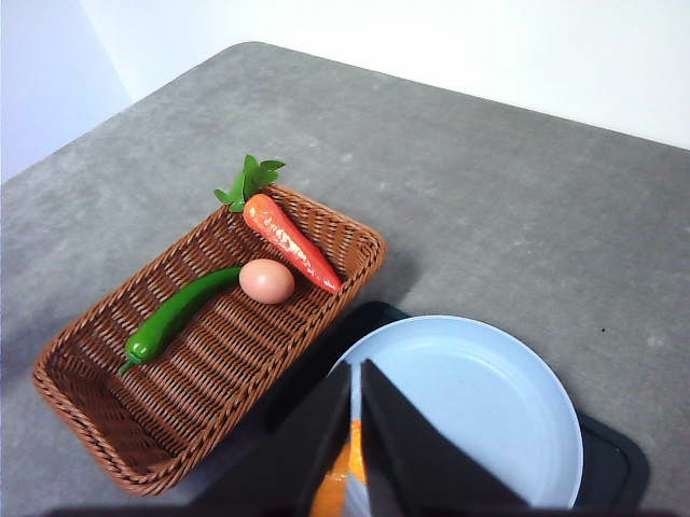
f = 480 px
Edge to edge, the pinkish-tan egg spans 5 centimetres.
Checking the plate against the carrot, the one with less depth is the plate.
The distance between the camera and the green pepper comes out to 47 centimetres.
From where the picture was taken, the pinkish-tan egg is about 47 centimetres away.
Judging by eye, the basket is 44 centimetres from the camera.
